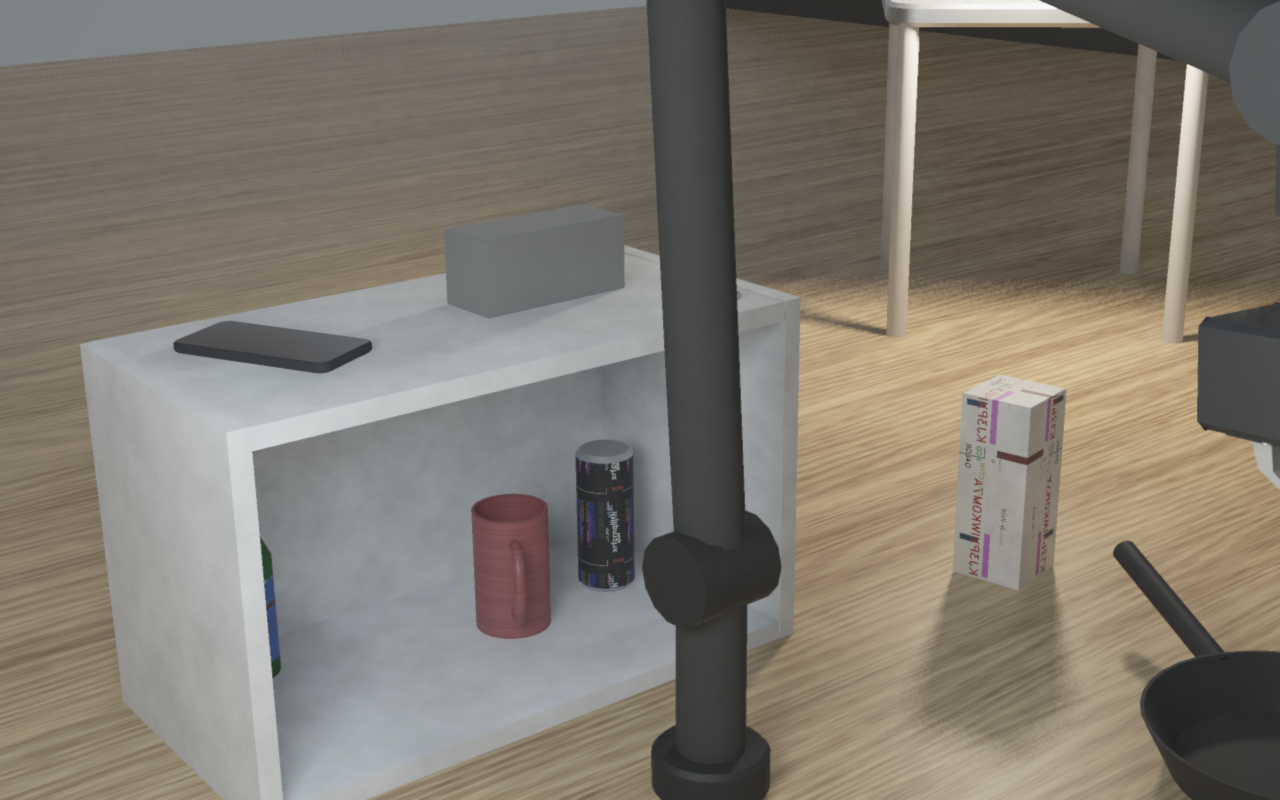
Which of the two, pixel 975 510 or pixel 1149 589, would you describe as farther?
pixel 975 510

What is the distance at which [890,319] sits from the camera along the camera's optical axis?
239.9 cm

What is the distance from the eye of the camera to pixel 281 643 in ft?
4.893

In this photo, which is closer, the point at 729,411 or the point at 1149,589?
the point at 729,411

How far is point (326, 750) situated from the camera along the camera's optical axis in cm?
131.9

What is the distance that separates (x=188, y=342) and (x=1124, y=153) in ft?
9.166

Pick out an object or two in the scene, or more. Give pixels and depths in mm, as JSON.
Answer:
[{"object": "mug", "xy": [511, 565], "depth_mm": 1472}, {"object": "phone", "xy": [273, 346], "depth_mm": 1291}]

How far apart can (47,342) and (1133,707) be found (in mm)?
1642

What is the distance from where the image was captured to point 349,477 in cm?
151.3

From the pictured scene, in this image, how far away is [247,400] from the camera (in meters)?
1.197

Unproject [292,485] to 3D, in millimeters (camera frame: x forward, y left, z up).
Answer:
(1479, 301, -74)

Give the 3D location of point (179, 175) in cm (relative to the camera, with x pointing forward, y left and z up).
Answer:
(355.1, 95.8, 46.7)

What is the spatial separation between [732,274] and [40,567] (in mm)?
877

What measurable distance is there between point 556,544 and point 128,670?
0.446 meters

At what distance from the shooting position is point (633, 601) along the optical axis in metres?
1.564

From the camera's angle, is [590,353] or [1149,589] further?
[1149,589]

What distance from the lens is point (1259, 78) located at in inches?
31.37

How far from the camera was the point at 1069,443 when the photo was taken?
1.993 meters
